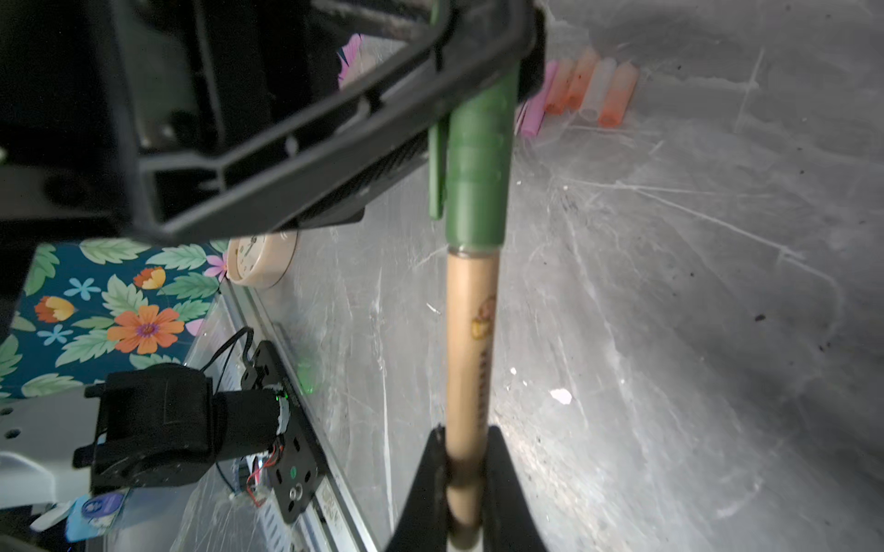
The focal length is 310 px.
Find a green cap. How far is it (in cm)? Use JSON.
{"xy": [478, 158], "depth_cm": 5.9}
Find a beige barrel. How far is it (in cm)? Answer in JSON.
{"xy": [471, 335], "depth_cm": 6.9}
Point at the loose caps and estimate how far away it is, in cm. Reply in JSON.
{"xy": [593, 94], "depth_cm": 22.0}
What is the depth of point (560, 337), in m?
0.210
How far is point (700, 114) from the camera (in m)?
0.192
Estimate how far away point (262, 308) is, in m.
0.451
